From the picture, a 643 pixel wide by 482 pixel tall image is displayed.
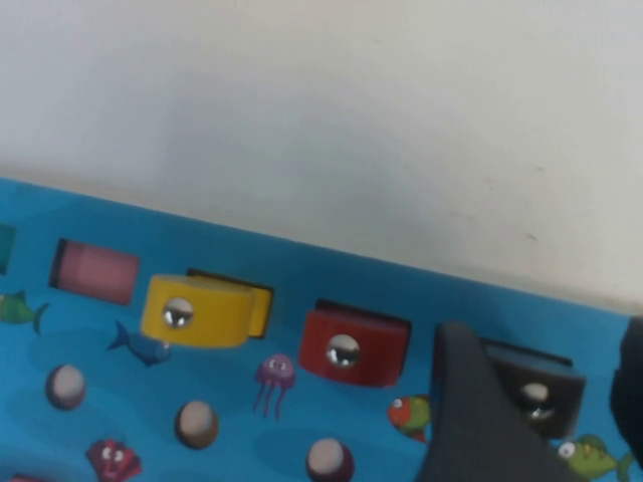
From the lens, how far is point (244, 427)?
0.165 m

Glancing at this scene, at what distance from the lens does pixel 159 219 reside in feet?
0.568

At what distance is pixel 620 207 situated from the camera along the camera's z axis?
0.505 ft

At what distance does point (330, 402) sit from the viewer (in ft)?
0.527

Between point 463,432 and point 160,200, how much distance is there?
5.02 inches

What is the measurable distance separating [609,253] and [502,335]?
0.034m

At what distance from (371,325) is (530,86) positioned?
0.080 metres

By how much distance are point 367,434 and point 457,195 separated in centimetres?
6.7

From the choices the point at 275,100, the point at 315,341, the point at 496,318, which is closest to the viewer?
the point at 315,341

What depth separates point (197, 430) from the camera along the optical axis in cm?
16.7

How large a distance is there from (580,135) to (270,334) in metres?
0.096

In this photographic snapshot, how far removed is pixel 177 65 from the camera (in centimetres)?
18.1

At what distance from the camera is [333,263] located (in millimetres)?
162

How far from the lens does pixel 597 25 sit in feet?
0.516

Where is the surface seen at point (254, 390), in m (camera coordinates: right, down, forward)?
(-0.016, 0.039, 0.165)

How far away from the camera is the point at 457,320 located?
156mm

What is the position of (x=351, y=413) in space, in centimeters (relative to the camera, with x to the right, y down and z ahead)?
(1.0, 4.3, 16.0)

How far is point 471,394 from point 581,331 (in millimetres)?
78

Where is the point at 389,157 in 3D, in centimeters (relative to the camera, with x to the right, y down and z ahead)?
(2.1, -2.5, 16.7)

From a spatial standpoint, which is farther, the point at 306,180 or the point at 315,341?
the point at 306,180

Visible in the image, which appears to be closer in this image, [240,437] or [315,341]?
[315,341]

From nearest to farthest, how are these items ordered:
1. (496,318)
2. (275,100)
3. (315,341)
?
(315,341)
(496,318)
(275,100)
